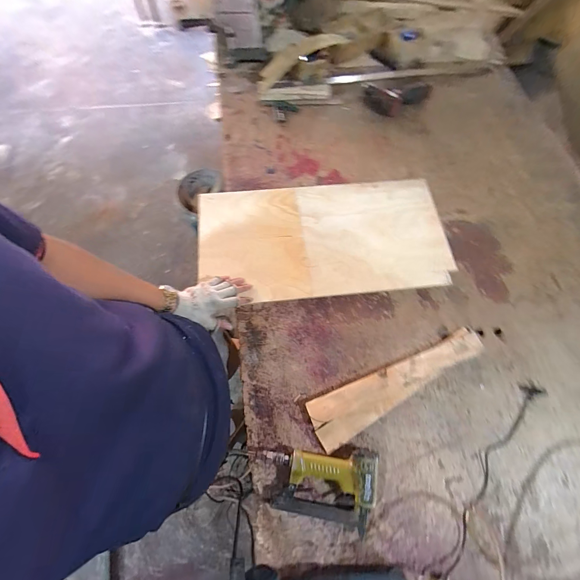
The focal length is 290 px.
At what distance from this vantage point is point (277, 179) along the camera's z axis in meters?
0.826

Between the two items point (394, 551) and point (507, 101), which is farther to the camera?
point (507, 101)

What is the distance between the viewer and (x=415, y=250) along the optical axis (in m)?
0.734

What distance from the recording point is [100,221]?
64.91 inches

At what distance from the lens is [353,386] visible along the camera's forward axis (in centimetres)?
61.4

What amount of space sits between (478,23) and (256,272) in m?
1.160

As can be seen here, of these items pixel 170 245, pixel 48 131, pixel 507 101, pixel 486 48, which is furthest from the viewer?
pixel 48 131

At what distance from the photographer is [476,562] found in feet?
1.665

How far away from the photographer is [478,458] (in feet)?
1.900

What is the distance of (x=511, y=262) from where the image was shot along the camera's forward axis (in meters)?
0.731

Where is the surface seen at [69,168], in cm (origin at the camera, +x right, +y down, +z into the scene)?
(-129.8, -71.3, 169.0)

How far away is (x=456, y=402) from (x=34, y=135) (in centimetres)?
253.2

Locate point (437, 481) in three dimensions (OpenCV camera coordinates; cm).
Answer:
(28.7, 37.2, 55.9)

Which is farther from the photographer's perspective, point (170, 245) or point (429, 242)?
point (170, 245)

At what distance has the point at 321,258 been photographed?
28.65 inches

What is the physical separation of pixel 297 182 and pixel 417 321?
49.5cm

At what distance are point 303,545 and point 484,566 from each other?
319mm

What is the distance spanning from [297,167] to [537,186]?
67.9 cm

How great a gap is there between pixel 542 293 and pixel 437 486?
0.519 m

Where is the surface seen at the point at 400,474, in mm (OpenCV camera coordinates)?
(217, 363, 567)

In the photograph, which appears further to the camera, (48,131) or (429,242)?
(48,131)

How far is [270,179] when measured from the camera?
826 mm

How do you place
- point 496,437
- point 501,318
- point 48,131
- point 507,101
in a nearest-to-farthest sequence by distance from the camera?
point 496,437
point 501,318
point 507,101
point 48,131
